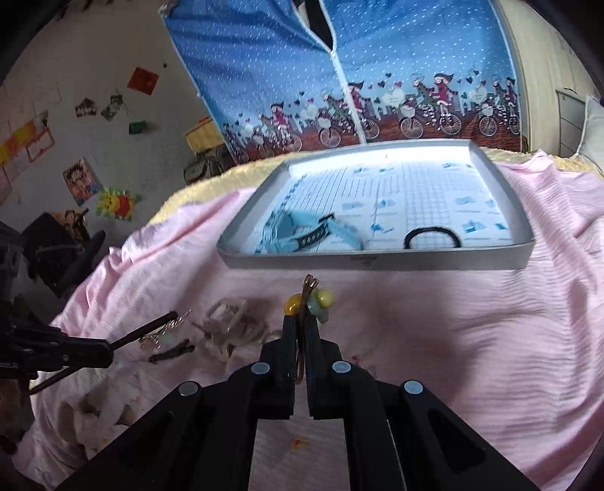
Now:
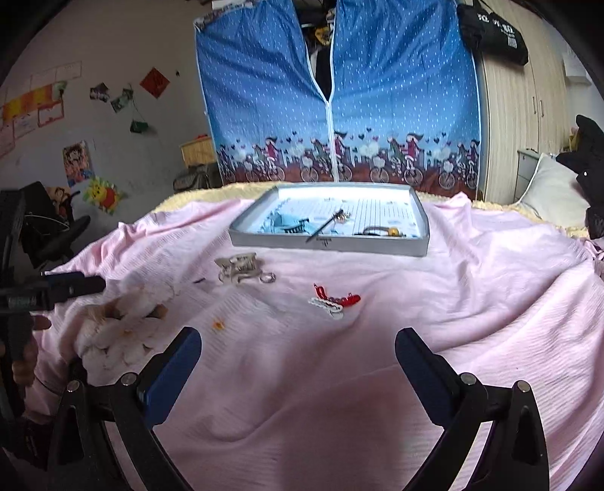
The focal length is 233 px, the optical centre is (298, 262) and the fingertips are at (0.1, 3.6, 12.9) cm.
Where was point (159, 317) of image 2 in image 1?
[128, 426]
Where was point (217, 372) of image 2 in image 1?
out of view
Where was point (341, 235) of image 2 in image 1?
[390, 248]
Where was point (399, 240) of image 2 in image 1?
[488, 251]
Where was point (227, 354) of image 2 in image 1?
out of view
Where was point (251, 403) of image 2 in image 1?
out of view
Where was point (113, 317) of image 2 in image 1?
[92, 413]
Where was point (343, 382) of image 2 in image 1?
out of view
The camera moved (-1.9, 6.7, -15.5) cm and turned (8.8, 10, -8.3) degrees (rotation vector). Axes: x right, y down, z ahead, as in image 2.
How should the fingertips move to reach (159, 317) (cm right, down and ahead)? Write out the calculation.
Match in image 1: (128, 426)
Lens distortion: too large to triangulate
Depth ≈ 22.2 cm
Right of the camera ≈ -15.6 cm
Down from the camera ≈ 6.1 cm
Offset = (right, down, depth) - fingertips = (-15.6, 6.1, 22.2) - (0.1, 3.6, 12.9) = (-15.7, 2.5, 9.3) cm
Between the fingers? no
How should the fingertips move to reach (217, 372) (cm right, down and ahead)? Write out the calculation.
Match in image 1: out of view, so can't triangulate
Depth ≈ 17.0 cm
Right of the camera ≈ -6.8 cm
Down from the camera ≈ 9.1 cm
Offset = (right, down, depth) - fingertips = (-6.8, 9.1, 17.0) - (0.1, 3.6, 12.9) = (-6.9, 5.5, 4.1) cm
Between the fingers? no
